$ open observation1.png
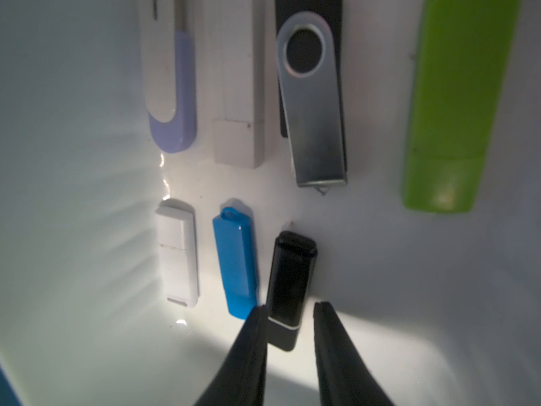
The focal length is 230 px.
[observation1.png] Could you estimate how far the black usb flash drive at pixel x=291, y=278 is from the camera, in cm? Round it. 9
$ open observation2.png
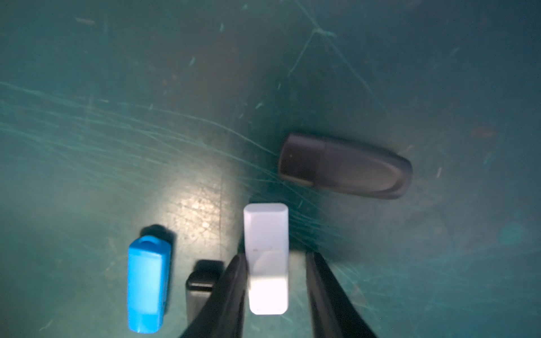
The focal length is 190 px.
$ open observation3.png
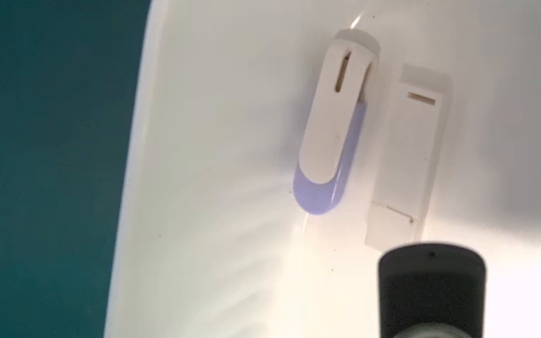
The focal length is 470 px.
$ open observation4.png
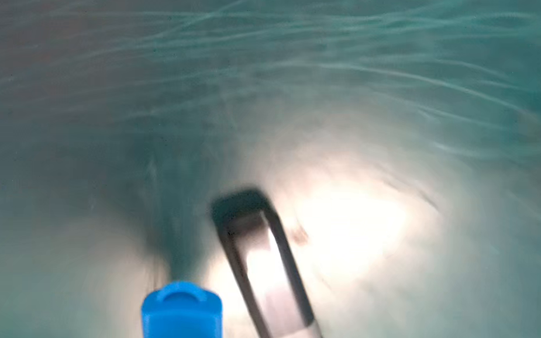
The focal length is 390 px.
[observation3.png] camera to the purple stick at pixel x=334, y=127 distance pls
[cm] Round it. 16
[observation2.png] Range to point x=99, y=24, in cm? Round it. 7
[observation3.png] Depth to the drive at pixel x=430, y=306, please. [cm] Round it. 8
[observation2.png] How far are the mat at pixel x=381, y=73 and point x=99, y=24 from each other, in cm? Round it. 11
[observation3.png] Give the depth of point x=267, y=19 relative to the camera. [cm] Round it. 14
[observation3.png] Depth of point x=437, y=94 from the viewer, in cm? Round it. 14
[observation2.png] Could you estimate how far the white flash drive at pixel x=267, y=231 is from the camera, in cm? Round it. 8
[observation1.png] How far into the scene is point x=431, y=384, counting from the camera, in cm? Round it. 9
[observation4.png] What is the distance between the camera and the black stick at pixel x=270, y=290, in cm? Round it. 12
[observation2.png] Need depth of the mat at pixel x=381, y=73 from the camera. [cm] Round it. 7
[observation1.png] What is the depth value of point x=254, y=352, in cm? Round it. 7
